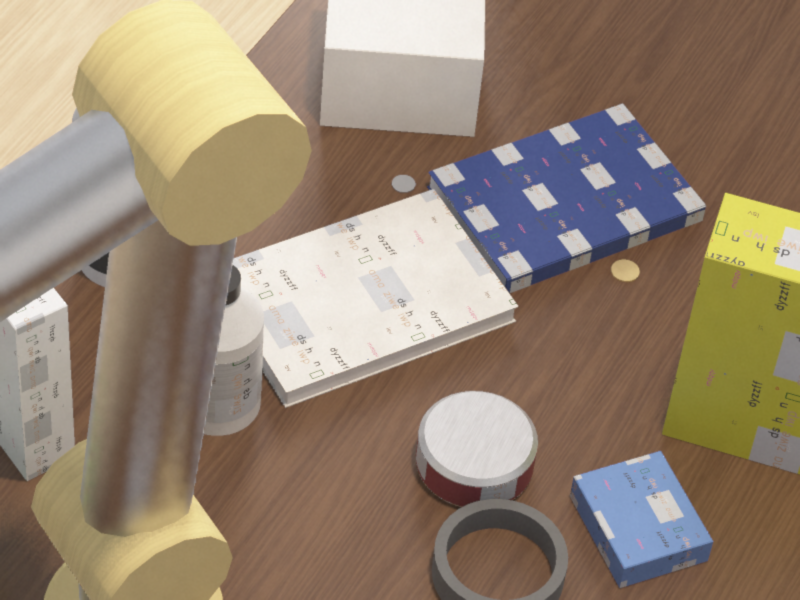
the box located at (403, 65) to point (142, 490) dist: 0.56 m
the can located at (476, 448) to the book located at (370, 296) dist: 0.17 m
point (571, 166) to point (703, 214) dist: 0.11 m
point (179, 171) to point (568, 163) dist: 0.73 m
